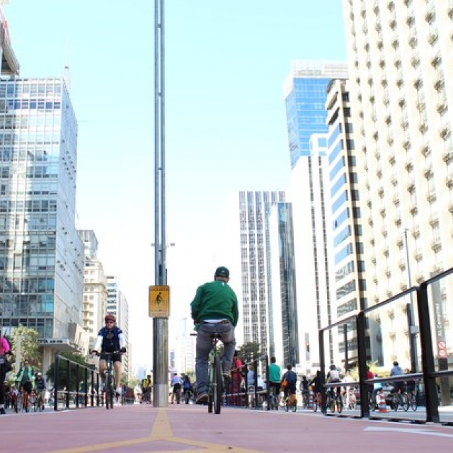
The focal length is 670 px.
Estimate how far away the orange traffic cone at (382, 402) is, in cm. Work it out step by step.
Edges: (378, 390), (384, 413)
Actual size ~ 29.9 cm
Apparent size = sqrt((384 - 378)**2 + (413 - 390)**2) = 24 px
Distance from the camera = focal length * actual size / apparent size = 670 * 29.9 / 24 = 834.7 cm
